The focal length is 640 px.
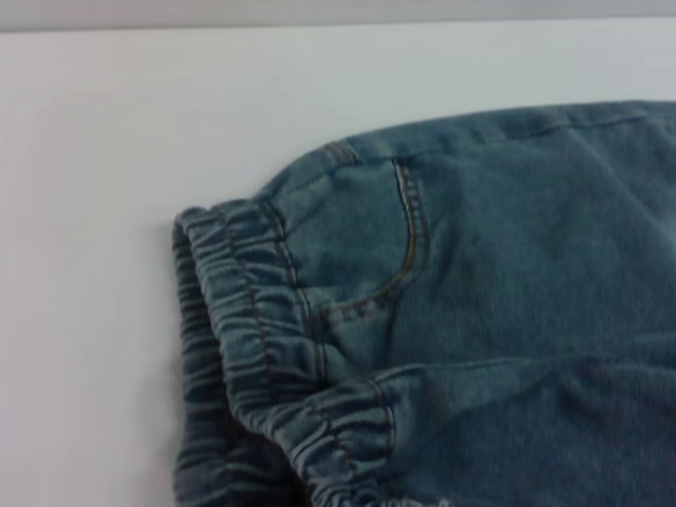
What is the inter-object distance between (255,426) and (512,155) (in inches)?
8.44

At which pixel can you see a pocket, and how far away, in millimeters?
(363, 247), 309 millimeters

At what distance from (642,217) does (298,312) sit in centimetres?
20.1

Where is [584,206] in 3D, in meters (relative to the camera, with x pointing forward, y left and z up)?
(0.348, -0.136, 0.027)

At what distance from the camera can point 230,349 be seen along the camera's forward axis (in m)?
0.255

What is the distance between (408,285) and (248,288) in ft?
0.251

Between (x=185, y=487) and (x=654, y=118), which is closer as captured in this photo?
(x=185, y=487)

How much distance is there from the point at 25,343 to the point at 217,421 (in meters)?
0.087

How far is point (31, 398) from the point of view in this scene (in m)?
0.255

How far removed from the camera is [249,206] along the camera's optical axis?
0.997 feet

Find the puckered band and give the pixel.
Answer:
(243, 349)

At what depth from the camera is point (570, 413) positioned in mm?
277

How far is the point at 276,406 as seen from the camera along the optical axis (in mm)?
249

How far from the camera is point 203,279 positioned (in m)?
0.274

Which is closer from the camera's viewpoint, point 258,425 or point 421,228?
point 258,425

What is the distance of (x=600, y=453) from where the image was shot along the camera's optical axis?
0.269 metres

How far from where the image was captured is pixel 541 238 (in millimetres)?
331

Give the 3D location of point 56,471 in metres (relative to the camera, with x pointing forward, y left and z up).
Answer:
(0.241, 0.102, -0.080)
